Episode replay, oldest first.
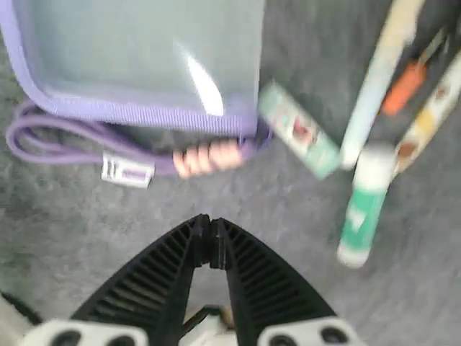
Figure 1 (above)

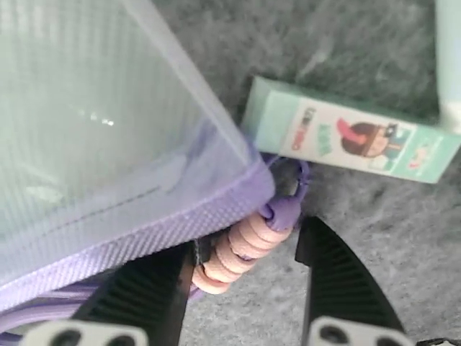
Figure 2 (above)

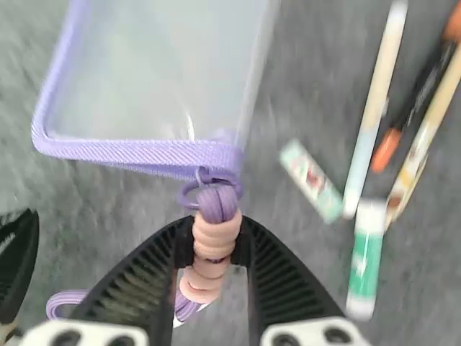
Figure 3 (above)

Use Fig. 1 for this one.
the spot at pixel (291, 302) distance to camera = 8.6 centimeters
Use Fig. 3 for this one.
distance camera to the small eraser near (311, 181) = 24.7 centimeters
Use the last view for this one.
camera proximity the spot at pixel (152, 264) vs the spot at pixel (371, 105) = the spot at pixel (152, 264)
